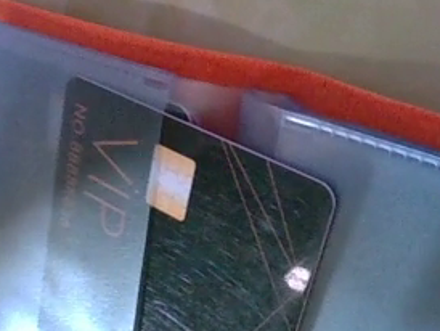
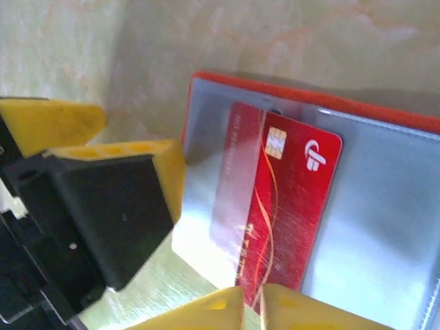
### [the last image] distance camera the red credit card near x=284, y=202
around 0.142 m

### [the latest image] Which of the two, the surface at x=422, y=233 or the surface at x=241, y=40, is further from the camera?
the surface at x=241, y=40

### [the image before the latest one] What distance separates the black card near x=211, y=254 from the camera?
around 0.108 m

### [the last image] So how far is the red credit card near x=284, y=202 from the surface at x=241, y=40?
around 0.075 m

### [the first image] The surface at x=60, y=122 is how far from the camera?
around 0.124 m

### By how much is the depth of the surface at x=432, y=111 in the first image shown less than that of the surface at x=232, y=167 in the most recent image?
0.072 m

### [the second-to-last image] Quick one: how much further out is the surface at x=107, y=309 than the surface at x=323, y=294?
around 0.031 m

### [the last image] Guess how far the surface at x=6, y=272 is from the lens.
around 0.134 m

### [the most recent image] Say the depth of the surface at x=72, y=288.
around 0.135 m

